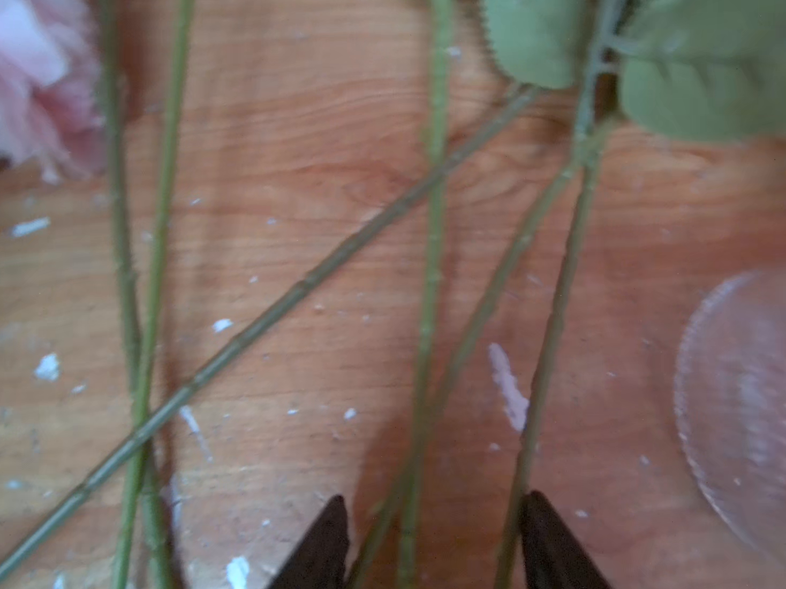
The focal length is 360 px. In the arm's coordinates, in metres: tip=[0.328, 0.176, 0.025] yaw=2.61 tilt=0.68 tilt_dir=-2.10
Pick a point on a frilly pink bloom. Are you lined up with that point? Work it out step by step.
Frilly pink bloom: at (20, 79)
Going straight down, the gripper lands at: (434, 495)
Error right in the image ≈ -0.108 m
Error up in the image ≈ 0.103 m
Image right, in the arm's axes = (cos(yaw), sin(yaw)) = (cos(2.61), sin(2.61)) = (-0.862, 0.507)
Image up, in the arm's axes = (-sin(yaw), cos(yaw)) = (-0.507, -0.862)
Move = error right × image right + error up × image up = -0.108 × (-0.862, 0.507) + 0.103 × (-0.507, -0.862) = (0.041, -0.144) m
Target = tip + move = (0.328, 0.176) + (0.041, -0.144) = (0.369, 0.032) m
Length of the move = √(0.041² + (-0.144)²) = 0.150 m
Lined up (within 0.02 m)? 0.150 ≥ 0.02, so no
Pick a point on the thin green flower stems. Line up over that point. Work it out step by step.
Thin green flower stems: at (432, 274)
Going straight down, the gripper lands at: (434, 495)
Error right in the image ≈ -0.001 m
Error up in the image ≈ 0.064 m
Image right, in the arm's axes = (cos(yaw), sin(yaw)) = (cos(2.61), sin(2.61)) = (-0.862, 0.507)
Image up, in the arm's axes = (-sin(yaw), cos(yaw)) = (-0.507, -0.862)
Move = error right × image right + error up × image up = -0.001 × (-0.862, 0.507) + 0.064 × (-0.507, -0.862) = (-0.032, -0.056) m
Target = tip + move = (0.328, 0.176) + (-0.032, -0.056) = (0.296, 0.120) m
Length of the move = √((-0.032)² + (-0.056)²) = 0.064 m
Lined up to begin with (within 0.02 m)? 0.064 ≥ 0.02, so no
